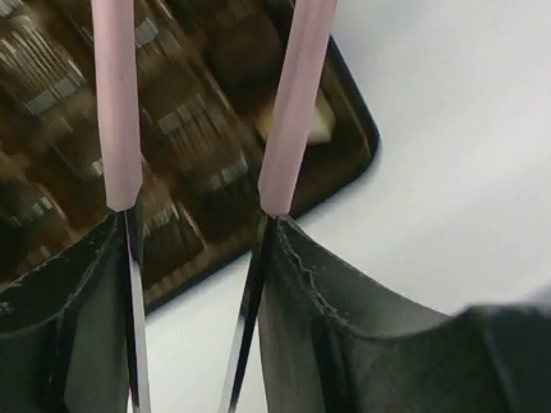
What does the chocolate at [247, 49] measure across? A rough figure will do.
approximately 3 cm

